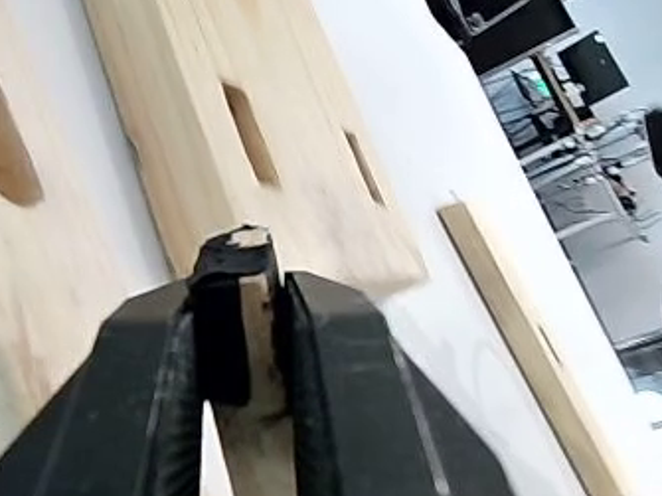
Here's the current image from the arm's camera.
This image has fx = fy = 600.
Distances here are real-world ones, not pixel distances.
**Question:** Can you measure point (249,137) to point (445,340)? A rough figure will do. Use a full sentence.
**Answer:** The actual distance between point (249,137) and point (445,340) is close to 17 cm.

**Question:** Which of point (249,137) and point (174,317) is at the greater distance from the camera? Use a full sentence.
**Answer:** Measured from the camera, the farther of point (249,137) and point (174,317) is point (249,137).

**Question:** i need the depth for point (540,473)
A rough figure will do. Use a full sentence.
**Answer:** The distance from the camera to point (540,473) is 35 cm.

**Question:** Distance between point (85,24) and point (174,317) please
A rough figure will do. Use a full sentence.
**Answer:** Point (85,24) and point (174,317) sit about 13 cm from each other.

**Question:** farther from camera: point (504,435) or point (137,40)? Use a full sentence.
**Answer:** Between point (504,435) and point (137,40), the greater distance from the camera belongs to point (504,435).

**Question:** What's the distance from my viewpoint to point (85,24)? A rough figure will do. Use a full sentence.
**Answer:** In this image, the depth of point (85,24) is roughly 17 cm.

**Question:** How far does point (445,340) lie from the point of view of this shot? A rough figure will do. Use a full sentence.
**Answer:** From the lens, point (445,340) is about 31 cm away.

